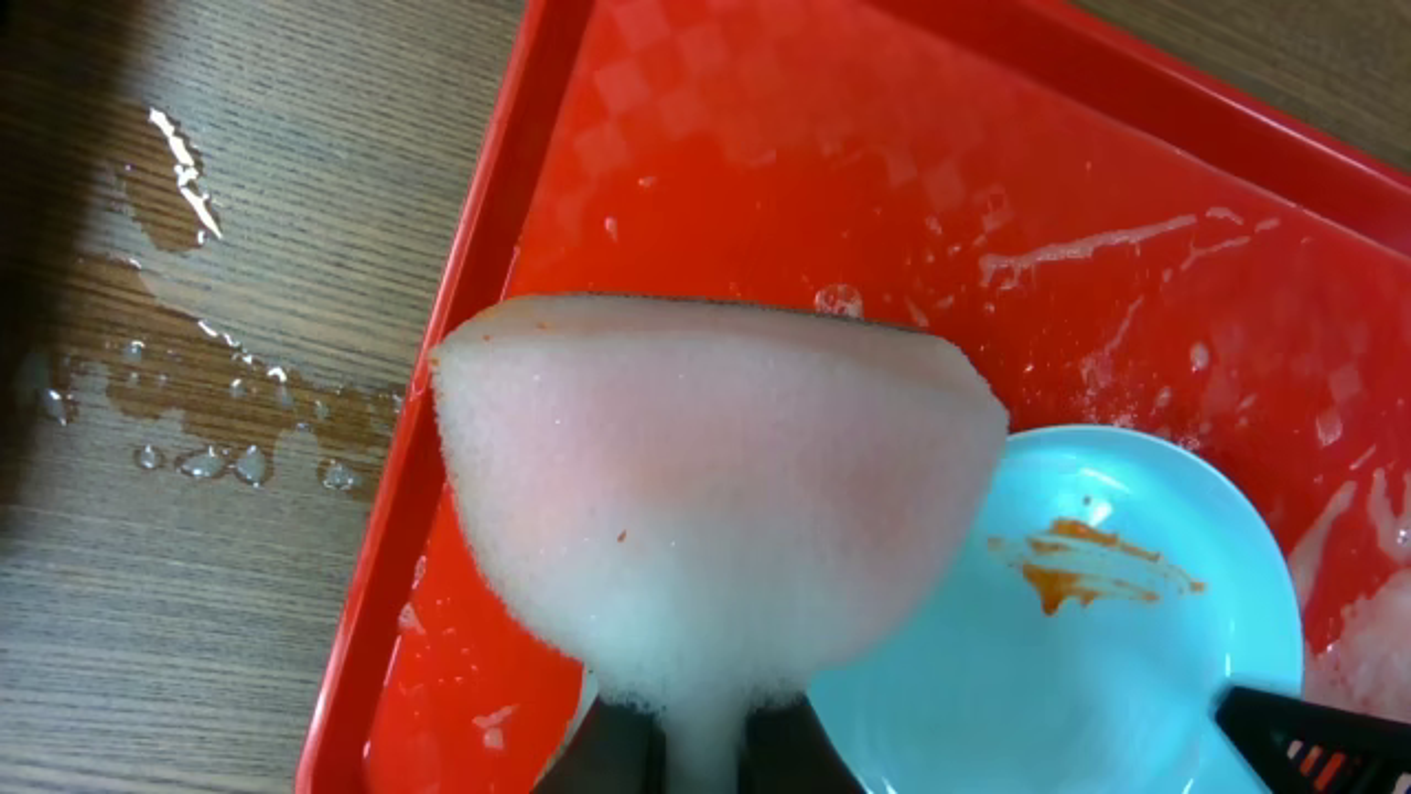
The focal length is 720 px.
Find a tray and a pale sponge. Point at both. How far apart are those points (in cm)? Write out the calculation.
Tray: pixel (949, 166), depth ≈ 21.1 cm
Pale sponge: pixel (722, 462), depth ≈ 7.4 cm
Gap across the image ≈ 10.3 cm
Depth gap = 21.1 − 7.4 = 13.7 cm
Total distance = √(gap across the image² + depth gap²) = √(10.3² + 13.7²) = 17.1 cm
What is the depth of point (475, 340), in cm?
8.0
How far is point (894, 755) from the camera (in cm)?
22.8
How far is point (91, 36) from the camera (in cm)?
16.8
